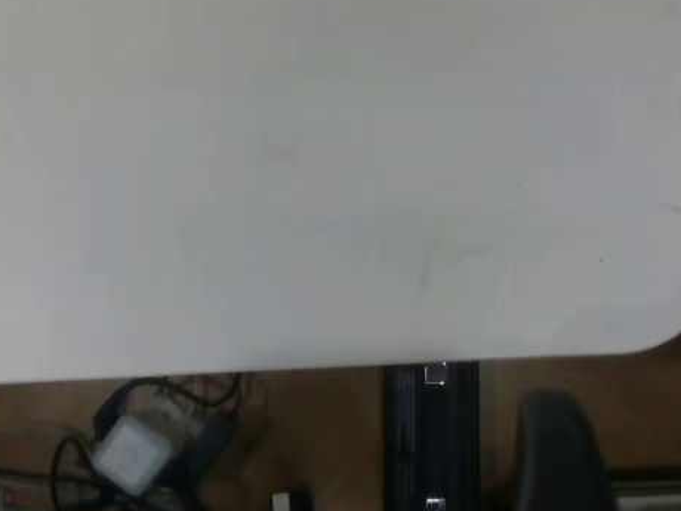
**What is the distance between the camera and the spot at 422,200? Answer in millimetres. Roughly is fine. Format: JSON**
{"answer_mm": 392}

**How far away does the spot at 652,430 sit from the point where this was shot? Answer in millimetres. Roughly is fine. Format: JSON**
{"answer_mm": 1047}

**Taking depth into account, what's the distance between the spot at 162,288 and the spot at 43,413? Answer in millimetres. Roughly is fine. Format: JSON**
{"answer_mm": 827}

**I want the one farther from the camera, the spot at 162,288 or the spot at 43,413. Format: JSON**
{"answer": "spot at 43,413"}

**Give me the depth of the spot at 353,6. Answer in millimetres. Roughly is fine. Format: JSON**
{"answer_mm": 405}

**Estimate the distance between the camera and the spot at 378,113. Answer in millimetres. Roughly is fine. Format: JSON**
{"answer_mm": 398}

**Camera-to-spot at 610,348 range? Answer in millimetres. Roughly is fine. Format: JSON**
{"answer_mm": 378}

**The spot at 378,113 and the spot at 353,6: distance? Answer in millimetres. Roughly is fine. Format: JSON**
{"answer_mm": 50}

